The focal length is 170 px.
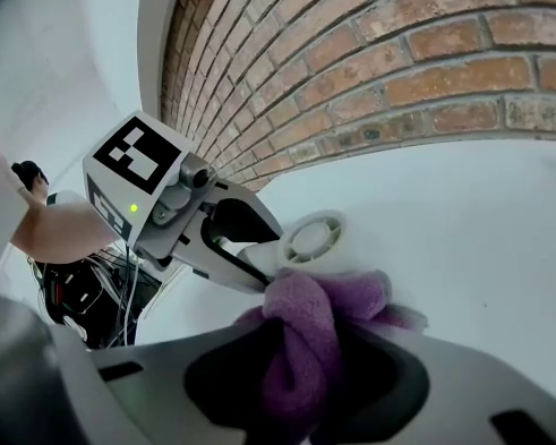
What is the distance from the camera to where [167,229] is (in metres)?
0.14

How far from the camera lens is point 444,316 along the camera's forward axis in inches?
2.42

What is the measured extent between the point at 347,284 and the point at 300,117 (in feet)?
1.31

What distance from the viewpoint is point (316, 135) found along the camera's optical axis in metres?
0.38

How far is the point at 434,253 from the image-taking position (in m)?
0.09

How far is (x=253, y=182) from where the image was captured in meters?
0.78

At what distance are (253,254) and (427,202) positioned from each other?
7.32 inches

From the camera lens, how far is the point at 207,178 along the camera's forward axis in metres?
0.16

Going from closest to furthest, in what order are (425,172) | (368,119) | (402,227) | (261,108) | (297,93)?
(402,227) < (425,172) < (368,119) < (297,93) < (261,108)

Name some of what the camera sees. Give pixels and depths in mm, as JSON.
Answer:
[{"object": "cloth", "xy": [308, 331], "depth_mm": 79}]

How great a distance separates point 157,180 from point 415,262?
0.659 ft

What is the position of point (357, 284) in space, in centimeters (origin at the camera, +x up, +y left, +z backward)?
(-4.0, -5.0, -9.7)

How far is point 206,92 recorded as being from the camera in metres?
0.54

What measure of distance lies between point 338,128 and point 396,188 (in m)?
0.22

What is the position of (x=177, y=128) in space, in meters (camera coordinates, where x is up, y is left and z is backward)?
(0.603, 0.668, -0.990)

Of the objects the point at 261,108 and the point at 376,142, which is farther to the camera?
the point at 261,108

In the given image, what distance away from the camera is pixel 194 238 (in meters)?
0.15

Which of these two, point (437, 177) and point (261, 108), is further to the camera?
point (261, 108)
